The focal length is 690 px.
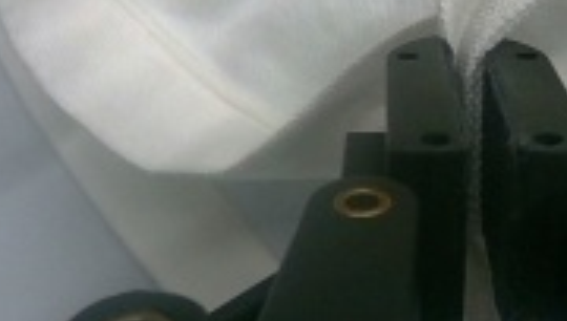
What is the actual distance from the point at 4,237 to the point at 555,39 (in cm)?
13.0

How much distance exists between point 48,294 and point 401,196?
0.11 meters

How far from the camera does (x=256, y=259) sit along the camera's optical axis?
0.558 feet

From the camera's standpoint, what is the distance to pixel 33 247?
0.17 meters

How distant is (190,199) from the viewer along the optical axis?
177 mm

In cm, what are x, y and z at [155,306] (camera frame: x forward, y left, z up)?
(6.8, 1.1, -1.4)

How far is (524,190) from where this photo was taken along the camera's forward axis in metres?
0.08

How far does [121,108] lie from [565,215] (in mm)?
125

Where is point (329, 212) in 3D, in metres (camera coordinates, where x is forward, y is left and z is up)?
(0.077, -0.005, -0.006)

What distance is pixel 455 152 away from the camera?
0.08 metres

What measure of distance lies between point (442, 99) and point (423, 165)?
0.048 ft

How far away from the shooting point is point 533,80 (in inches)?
3.70

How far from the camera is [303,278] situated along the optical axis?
0.07 metres

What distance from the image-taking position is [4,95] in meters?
0.19

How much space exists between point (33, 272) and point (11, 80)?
2.08 inches

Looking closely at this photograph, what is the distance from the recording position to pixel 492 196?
9.1cm

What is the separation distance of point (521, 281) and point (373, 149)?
27mm

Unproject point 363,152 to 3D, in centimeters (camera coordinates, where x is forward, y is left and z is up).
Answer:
(9.4, -1.1, 0.1)
